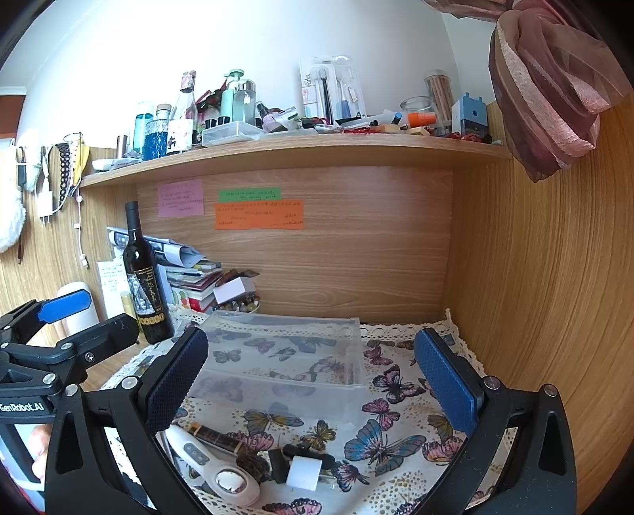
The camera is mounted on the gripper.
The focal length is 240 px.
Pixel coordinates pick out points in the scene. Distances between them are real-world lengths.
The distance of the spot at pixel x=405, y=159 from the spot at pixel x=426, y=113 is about nine centimetres.
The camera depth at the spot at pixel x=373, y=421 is twenty-six centimetres.
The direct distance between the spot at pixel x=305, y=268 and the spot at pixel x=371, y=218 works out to eighteen centimetres.
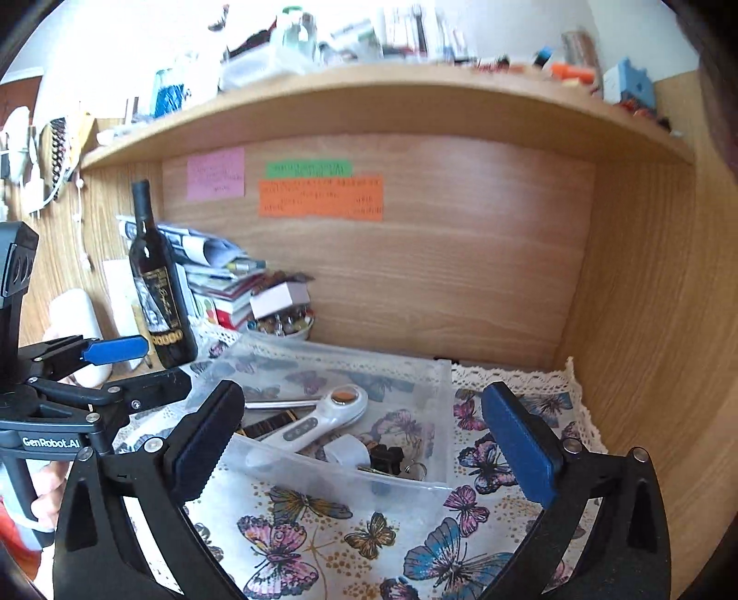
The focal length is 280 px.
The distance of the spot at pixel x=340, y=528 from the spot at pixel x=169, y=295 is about thirty-six centimetres.
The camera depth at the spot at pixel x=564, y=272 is thirty-five centimetres.
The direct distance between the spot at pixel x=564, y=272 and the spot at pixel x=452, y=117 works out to twenty-eight centimetres.
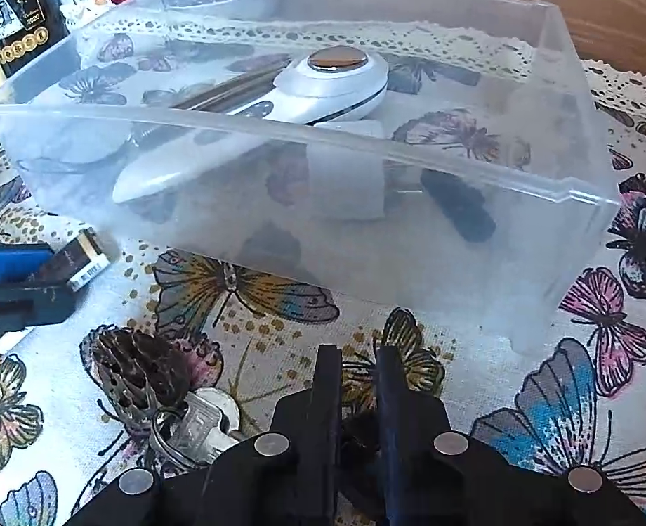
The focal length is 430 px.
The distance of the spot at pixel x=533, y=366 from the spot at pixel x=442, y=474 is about eight centimetres.
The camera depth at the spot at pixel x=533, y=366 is fourteen centimetres.
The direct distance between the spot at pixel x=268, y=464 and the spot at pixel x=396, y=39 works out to twenty-four centimetres.
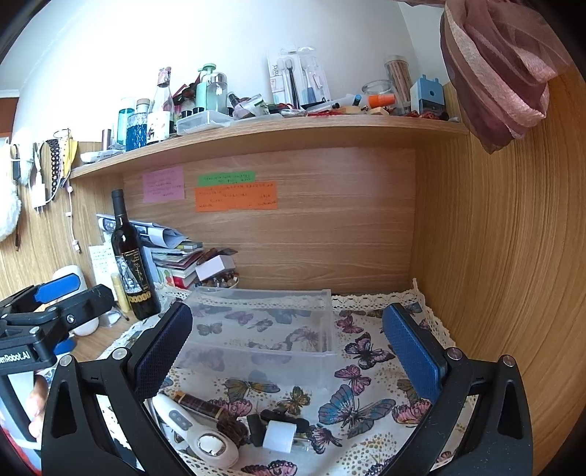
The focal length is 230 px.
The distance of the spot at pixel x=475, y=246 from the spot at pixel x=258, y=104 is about thirty-four centimetres.
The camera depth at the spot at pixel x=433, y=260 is thirty-six centimetres.
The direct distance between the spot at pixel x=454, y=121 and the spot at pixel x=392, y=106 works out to nine centimetres.
